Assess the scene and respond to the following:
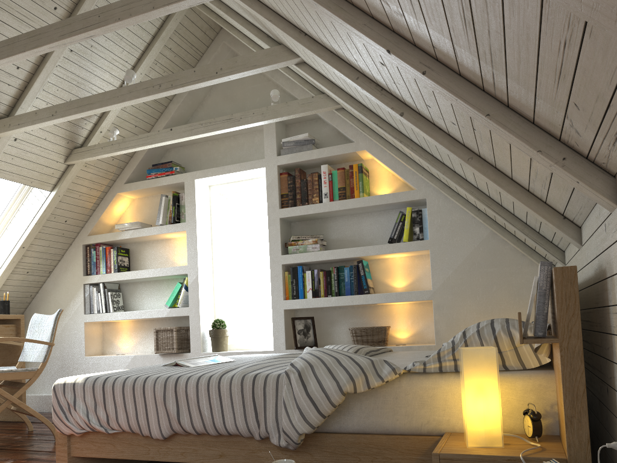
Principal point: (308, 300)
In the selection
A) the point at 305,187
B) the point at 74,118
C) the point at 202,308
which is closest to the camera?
the point at 74,118

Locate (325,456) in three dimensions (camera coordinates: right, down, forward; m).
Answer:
(0.05, 0.50, 1.69)

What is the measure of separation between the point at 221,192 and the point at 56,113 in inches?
56.3

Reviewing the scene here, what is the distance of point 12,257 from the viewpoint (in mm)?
4077

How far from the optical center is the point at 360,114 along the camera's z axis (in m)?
2.48

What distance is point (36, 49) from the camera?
2326mm

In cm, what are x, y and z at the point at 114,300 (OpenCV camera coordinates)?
(-161, 0, 438)

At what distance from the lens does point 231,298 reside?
4.26 meters

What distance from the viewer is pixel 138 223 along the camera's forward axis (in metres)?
4.19

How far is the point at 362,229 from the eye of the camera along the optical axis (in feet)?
12.3

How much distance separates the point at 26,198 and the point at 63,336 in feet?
3.88

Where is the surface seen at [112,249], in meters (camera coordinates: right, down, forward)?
(-1.61, -0.42, 4.37)

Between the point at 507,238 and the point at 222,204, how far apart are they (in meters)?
2.36

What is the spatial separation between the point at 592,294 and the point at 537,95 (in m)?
0.70

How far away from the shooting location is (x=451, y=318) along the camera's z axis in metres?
3.32

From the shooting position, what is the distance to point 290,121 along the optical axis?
12.9ft

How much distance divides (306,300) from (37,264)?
2353 mm

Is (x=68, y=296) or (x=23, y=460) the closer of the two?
(x=23, y=460)

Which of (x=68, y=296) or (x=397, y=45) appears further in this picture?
(x=68, y=296)

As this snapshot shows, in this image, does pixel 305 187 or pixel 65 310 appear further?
pixel 65 310

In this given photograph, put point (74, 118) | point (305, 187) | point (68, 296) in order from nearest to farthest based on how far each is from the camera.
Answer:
point (74, 118), point (305, 187), point (68, 296)

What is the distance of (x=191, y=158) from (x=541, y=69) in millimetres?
3824

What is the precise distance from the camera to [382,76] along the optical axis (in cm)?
163
